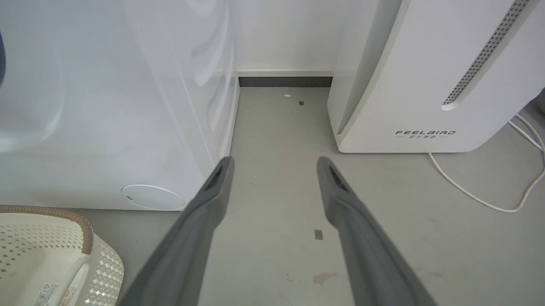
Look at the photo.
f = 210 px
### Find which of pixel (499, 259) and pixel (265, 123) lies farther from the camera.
pixel (265, 123)

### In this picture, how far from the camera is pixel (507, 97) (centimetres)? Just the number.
40.6

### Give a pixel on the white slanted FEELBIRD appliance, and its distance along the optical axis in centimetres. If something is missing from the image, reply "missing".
(425, 76), 37.3 cm

